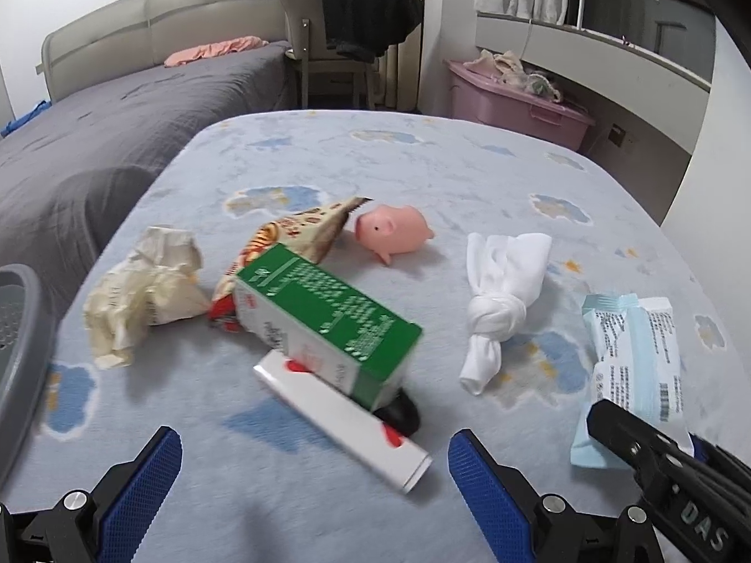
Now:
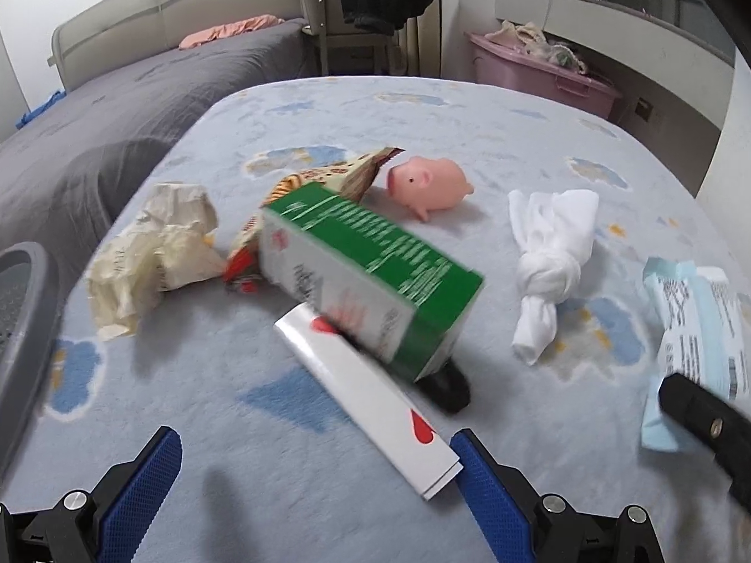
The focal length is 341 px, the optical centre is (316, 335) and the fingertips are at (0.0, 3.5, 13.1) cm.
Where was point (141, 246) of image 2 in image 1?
[134, 284]
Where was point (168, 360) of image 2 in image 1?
[159, 388]
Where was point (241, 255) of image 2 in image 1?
[223, 301]
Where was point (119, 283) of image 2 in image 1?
[115, 318]
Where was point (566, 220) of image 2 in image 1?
[516, 264]
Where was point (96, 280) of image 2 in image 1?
[92, 312]
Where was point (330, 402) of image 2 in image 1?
[301, 427]
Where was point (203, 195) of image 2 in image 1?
[190, 240]
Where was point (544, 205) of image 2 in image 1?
[498, 249]
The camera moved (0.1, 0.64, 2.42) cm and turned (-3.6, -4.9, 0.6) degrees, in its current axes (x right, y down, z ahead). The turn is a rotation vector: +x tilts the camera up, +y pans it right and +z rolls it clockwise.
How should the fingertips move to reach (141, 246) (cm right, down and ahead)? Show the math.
Match in image 1: (134, 284)
Lens distortion: large, but it mostly cancels out here
Corrected for the turn = (134, 284) rotated by (3.6, 4.9, -0.6) degrees = (168, 266)
Shift in x = 168 - 141 = 27 px
Pixels from centre = 168 - 316 = -148 px
Depth = (focal length * move right - pixels from centre * move ahead) / shift = (341 * 0.1 - (-148) * 2.42) / 27 = (34.1 - (-358.16)) / 27 = 392.26 / 27 = 14.5 cm
Right of the camera: about -8.5 cm
Down from the camera: about -4.3 cm
From the fingertips = (right, down, depth) - fingertips = (-8.5, -4.3, 14.5) - (0.0, 3.5, 13.1) = (-8.5, -7.8, 1.4) cm
Would closing now pinch that exact spot? no
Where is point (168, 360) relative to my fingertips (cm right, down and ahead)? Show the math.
Match in image 1: (159, 388)
Lens distortion: too large to triangulate
Estimated depth: about 15.2 cm
Right of the camera: about -7.1 cm
Down from the camera: about 1.2 cm
From the fingertips = (right, down, depth) - fingertips = (-7.1, 1.2, 15.2) - (0.0, 3.5, 13.1) = (-7.1, -2.3, 2.1) cm
Would closing now pinch that exact spot? no
